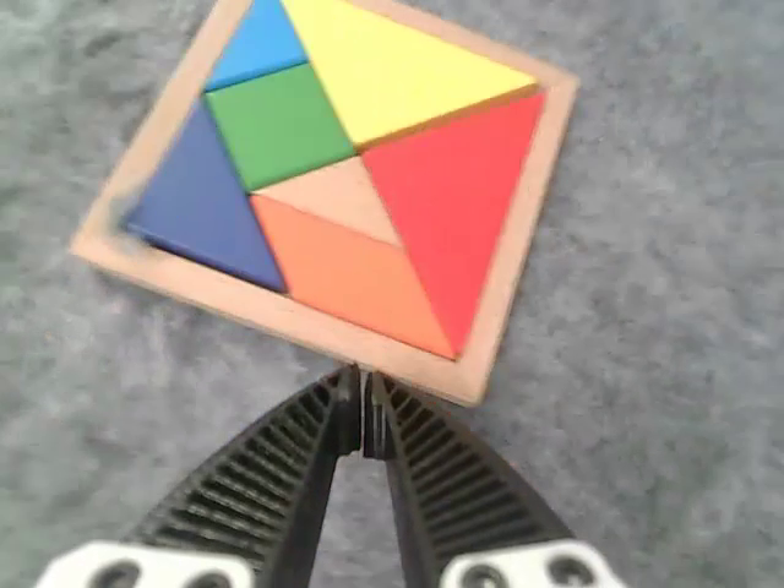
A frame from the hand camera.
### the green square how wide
approx. 3.5 cm

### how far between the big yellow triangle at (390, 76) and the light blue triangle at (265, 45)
approx. 4.2 cm

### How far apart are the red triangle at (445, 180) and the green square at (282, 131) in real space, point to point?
approx. 5.3 cm

